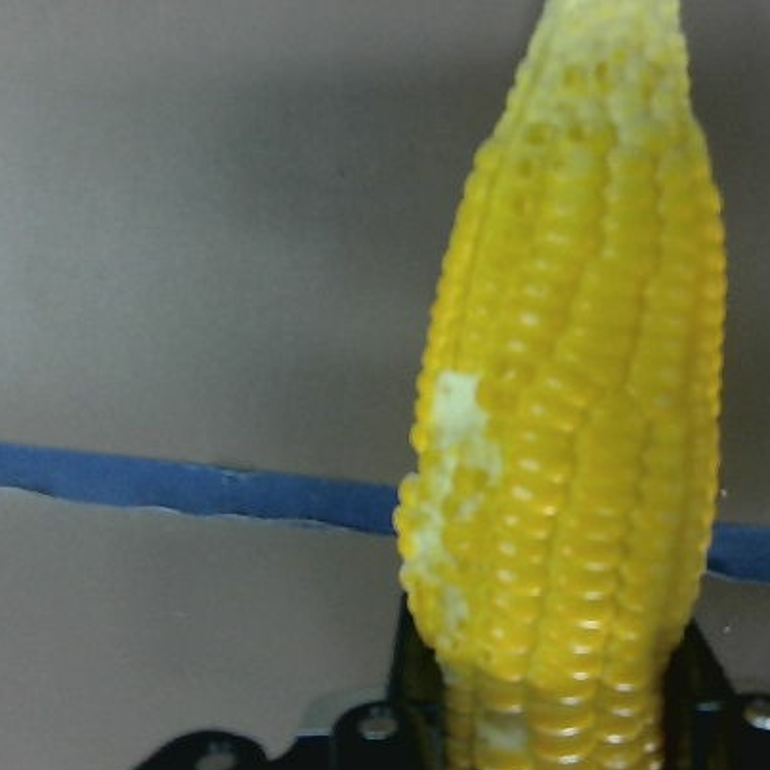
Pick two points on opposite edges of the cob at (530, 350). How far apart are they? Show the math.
Physical size ~ 4.2 cm
Opposite edges: (425, 350), (721, 350)
Apparent size = 721 - 425 = 296 px
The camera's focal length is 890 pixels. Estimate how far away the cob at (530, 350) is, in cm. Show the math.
Distance = focal length * physical size / apparent size = 890 * 4.2 / 296 = 12.6 cm
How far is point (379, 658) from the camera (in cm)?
17.0
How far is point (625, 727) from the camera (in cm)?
12.3
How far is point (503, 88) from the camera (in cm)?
15.8
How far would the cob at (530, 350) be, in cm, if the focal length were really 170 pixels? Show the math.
Distance = focal length * physical size / apparent size = 170 * 4.2 / 296 = 2.4 cm
